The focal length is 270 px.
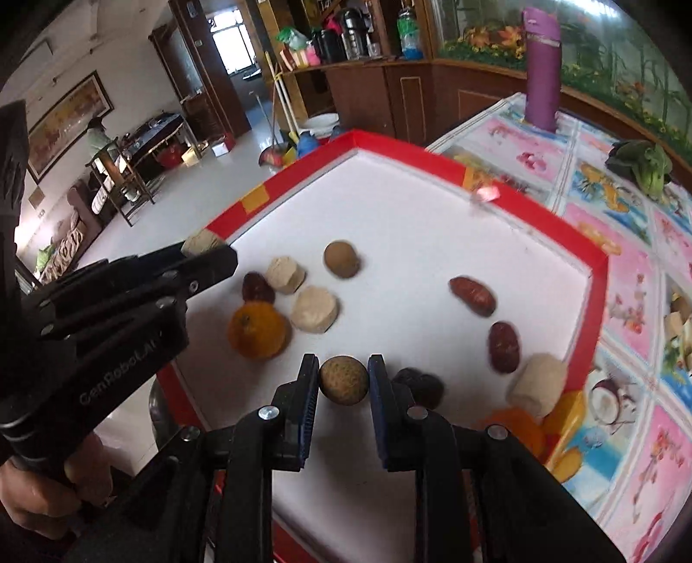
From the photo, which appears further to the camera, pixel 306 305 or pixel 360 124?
pixel 360 124

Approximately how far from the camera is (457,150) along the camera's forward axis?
0.808 feet

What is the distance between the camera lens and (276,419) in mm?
74

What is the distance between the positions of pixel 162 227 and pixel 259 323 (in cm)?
244.8

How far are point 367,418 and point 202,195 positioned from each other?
2458 mm

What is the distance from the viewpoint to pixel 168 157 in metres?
2.828

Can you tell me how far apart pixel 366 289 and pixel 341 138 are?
16.5 centimetres

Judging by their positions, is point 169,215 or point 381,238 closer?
point 381,238

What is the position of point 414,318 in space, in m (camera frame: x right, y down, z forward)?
(0.041, 0.015, 0.149)

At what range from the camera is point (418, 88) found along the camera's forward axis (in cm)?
101.8

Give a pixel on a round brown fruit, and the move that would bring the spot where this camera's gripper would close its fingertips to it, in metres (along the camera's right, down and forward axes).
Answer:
(343, 380), offset (-0.001, 0.001, -0.021)

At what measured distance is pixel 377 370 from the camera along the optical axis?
105mm

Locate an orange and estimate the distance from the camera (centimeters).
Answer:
(259, 330), 13.3 centimeters

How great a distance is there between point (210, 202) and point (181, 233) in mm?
359

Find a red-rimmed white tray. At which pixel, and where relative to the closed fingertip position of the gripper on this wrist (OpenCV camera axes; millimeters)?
[389,147], offset (43, -174, 93)

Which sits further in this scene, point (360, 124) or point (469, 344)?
point (360, 124)

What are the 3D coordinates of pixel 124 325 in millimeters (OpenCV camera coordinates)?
(-70, 10, 63)

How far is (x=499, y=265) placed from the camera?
159mm

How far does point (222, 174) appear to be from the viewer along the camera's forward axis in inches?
86.07

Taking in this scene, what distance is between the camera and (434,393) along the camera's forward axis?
0.366 feet
